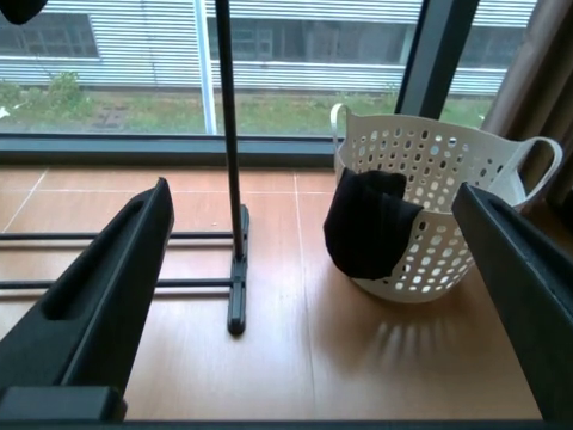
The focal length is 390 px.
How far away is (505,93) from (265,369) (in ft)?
3.030

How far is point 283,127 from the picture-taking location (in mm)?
1351

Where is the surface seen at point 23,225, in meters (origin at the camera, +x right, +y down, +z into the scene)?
(-0.739, 0.029, 1.068)

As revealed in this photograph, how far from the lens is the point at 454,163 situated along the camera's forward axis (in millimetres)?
1018

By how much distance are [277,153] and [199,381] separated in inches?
30.30

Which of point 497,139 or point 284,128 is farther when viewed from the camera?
point 284,128

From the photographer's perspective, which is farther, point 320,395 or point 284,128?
point 284,128

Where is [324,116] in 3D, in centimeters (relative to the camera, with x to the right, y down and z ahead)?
(13.2, -34.1, 133.6)

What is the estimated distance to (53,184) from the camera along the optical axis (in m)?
1.198

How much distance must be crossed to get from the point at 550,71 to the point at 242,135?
91.1cm

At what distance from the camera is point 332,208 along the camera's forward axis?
0.807 metres

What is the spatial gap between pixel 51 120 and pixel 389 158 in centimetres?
110.2

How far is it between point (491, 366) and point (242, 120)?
39.94 inches

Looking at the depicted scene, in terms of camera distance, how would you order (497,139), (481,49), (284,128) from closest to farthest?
(497,139) < (481,49) < (284,128)

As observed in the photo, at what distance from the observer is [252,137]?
135.8cm

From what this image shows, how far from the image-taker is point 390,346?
2.889 feet

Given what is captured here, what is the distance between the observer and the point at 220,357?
32.70 inches

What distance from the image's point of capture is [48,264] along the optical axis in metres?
0.978

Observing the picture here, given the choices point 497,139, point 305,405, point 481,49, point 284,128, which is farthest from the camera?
point 284,128

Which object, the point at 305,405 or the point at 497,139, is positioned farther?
the point at 497,139

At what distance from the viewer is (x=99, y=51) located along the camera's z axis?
3.745 feet

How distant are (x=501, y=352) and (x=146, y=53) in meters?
1.255

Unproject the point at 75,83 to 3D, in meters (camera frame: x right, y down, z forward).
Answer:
(-0.661, -0.414, 1.197)
